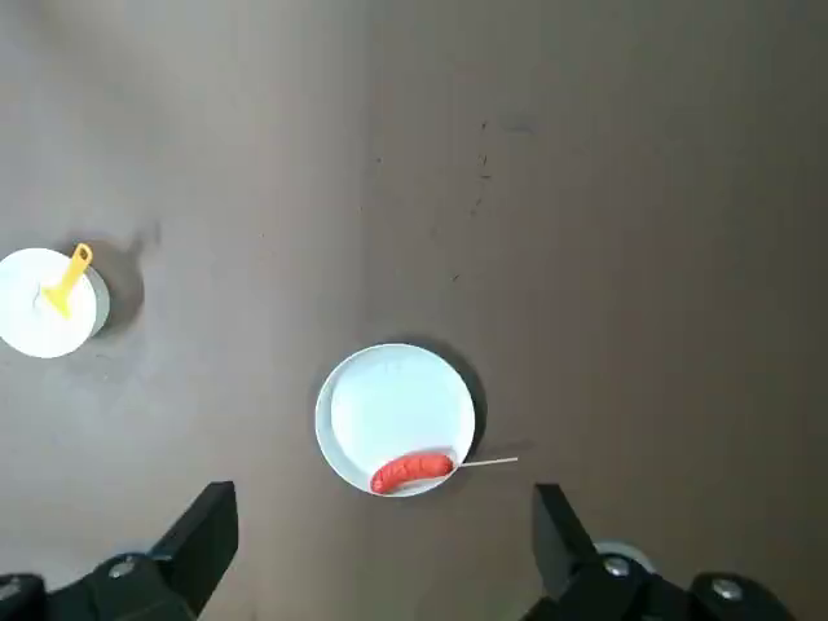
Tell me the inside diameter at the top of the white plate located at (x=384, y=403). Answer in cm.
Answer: 17.1
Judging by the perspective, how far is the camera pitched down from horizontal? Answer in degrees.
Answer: 83
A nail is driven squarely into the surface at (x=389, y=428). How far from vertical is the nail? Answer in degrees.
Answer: 0
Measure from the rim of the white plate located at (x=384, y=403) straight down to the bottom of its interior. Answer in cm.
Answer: 1.2
